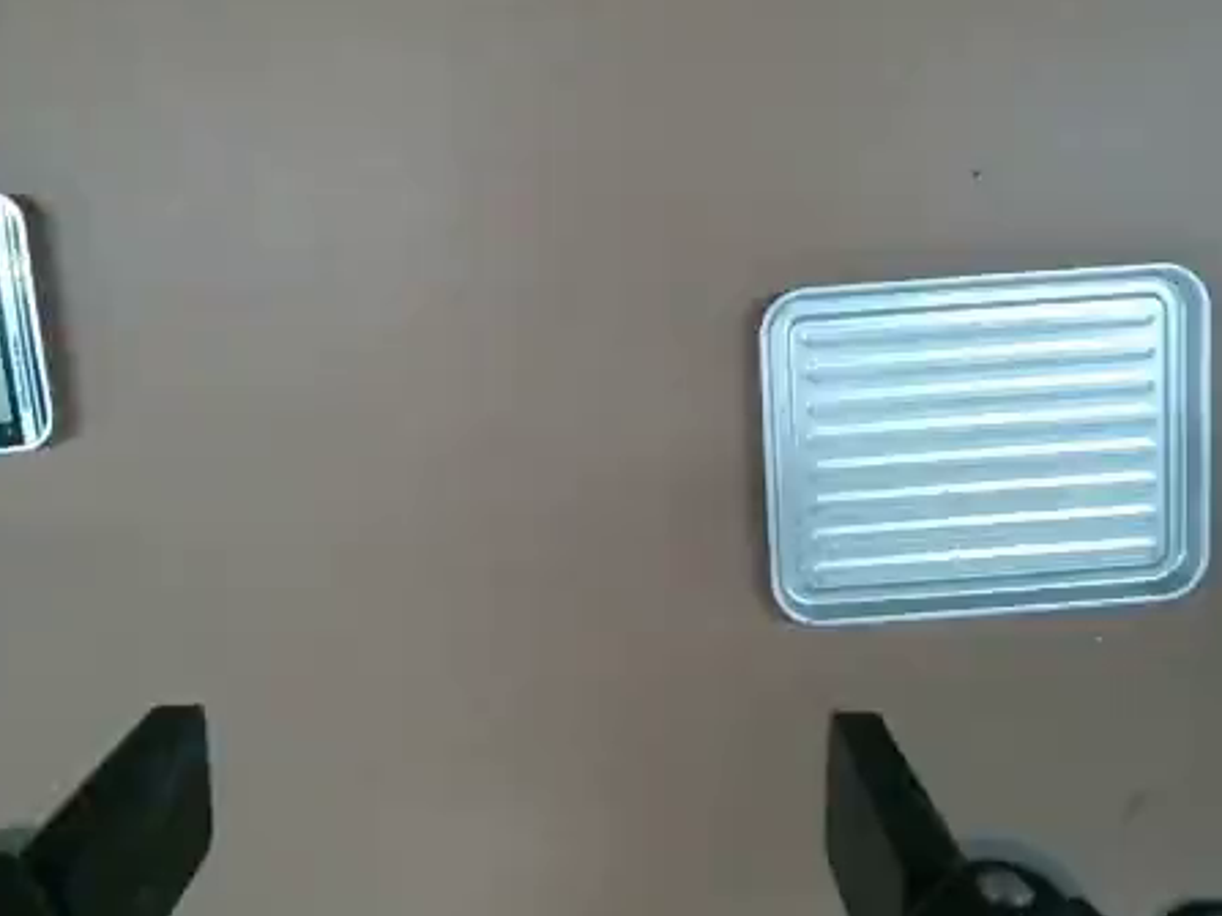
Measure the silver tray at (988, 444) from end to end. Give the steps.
Actual span ~ 25.7 cm
Edge pixels: (766, 460), (1208, 430)
Apparent span = sqrt((1208 - 766)**2 + (460 - 430)**2) = 443 px
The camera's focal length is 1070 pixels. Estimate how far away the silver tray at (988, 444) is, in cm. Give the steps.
Depth = focal length * actual span / apparent span = 1070 * 25.7 / 443 = 62.1 cm
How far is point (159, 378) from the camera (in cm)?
62.0
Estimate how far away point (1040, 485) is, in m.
0.621
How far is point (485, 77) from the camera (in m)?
0.597
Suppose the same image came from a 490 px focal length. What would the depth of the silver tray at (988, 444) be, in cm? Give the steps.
Depth = focal length * actual span / apparent span = 490 * 25.7 / 443 = 28.4 cm
